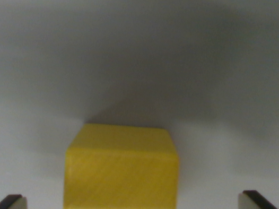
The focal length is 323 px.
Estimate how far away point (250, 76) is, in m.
0.163
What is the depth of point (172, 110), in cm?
16.5
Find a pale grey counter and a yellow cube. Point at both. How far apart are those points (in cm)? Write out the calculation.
Pale grey counter: at (132, 28), depth ≈ 16.0 cm
Yellow cube: at (121, 169), depth ≈ 12.5 cm
Offset in the image plane ≈ 6.0 cm
Depth offset = 16.0 − 12.5 = 3.5 cm
Distance = √(offset in the image plane² + depth offset²) = √(6.0² + 3.5²) = 6.9 cm
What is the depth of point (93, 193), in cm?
12.5
